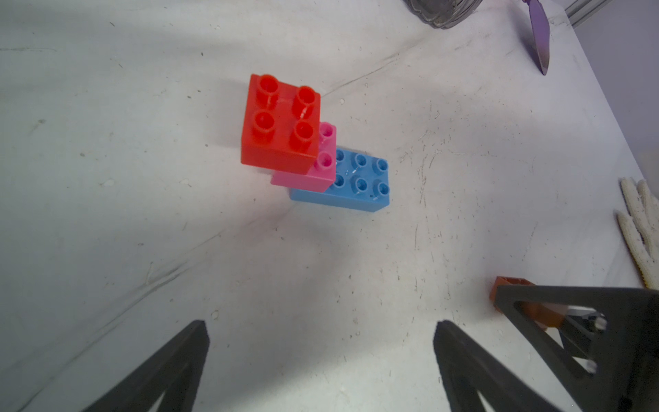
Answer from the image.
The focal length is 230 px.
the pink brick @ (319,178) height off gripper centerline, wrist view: Up by 4.5 cm
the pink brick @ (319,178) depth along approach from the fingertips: 4.8 cm
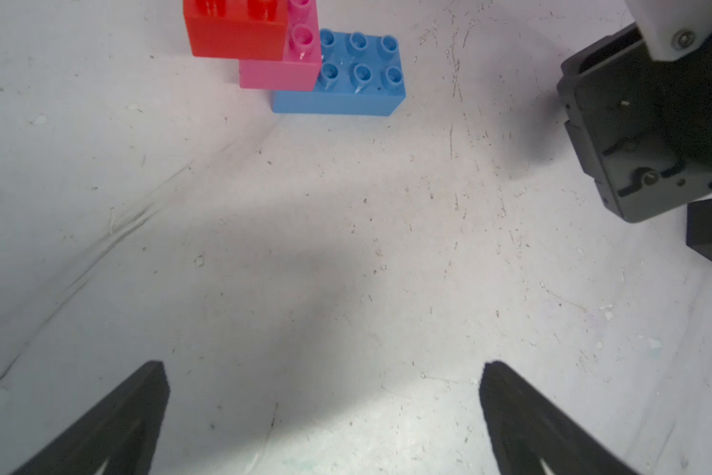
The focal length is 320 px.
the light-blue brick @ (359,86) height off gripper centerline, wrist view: Up by 6.4 cm
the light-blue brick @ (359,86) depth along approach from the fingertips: 9.2 cm
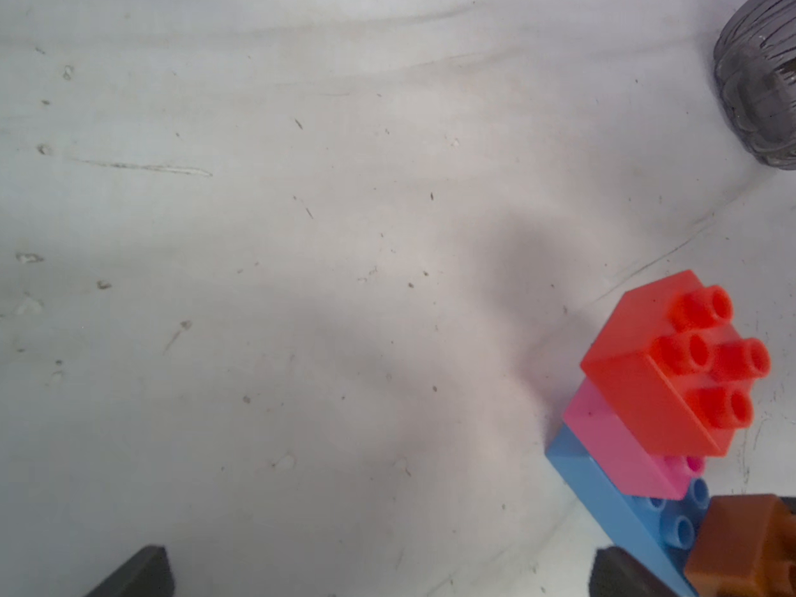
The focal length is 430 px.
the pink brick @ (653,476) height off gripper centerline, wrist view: Up by 0.1 cm
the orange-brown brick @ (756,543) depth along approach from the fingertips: 2.2 cm
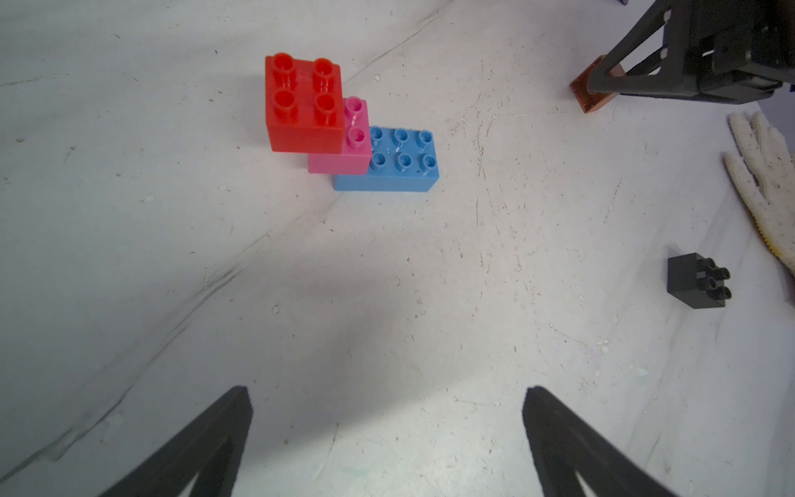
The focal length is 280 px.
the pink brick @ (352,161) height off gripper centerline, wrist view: Up by 5.9 cm
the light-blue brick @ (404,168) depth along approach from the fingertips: 10.2 cm
